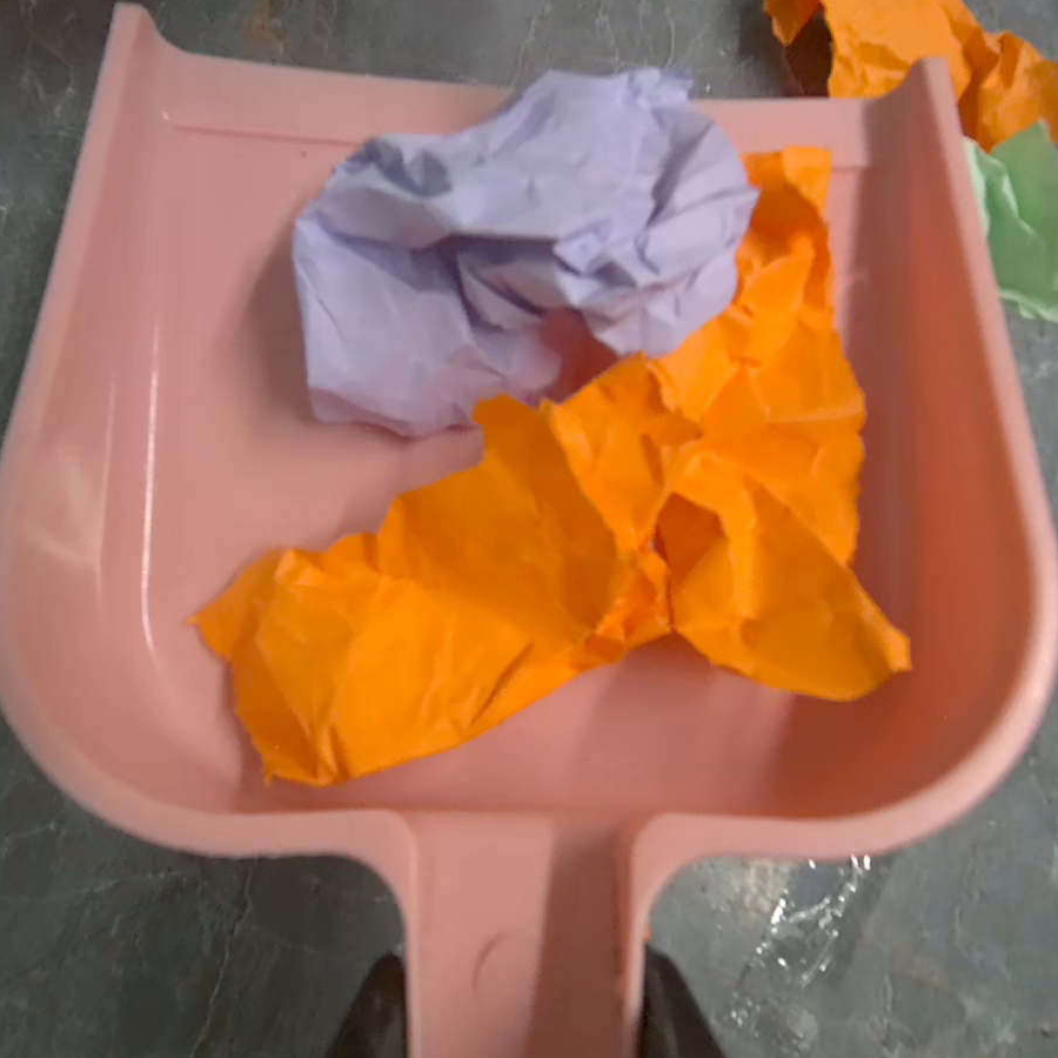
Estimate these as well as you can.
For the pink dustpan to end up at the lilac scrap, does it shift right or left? Right.
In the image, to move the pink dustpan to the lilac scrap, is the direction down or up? Up.
